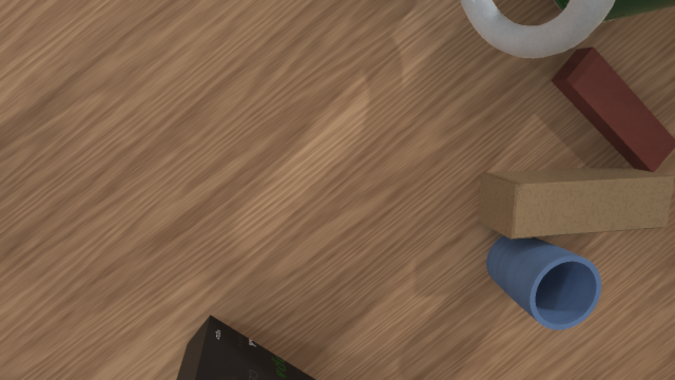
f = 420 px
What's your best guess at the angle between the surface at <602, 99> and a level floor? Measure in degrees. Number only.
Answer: 0
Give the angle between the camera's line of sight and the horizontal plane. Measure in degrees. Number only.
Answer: 74
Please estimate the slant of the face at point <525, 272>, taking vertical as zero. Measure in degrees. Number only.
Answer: 2
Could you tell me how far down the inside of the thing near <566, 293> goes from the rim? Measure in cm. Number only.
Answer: 3.4
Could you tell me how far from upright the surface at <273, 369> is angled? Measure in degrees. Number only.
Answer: 0
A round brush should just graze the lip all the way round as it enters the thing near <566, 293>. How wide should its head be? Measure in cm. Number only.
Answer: 2.8
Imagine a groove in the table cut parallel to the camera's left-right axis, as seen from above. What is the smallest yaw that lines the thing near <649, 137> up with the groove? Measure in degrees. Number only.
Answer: 39
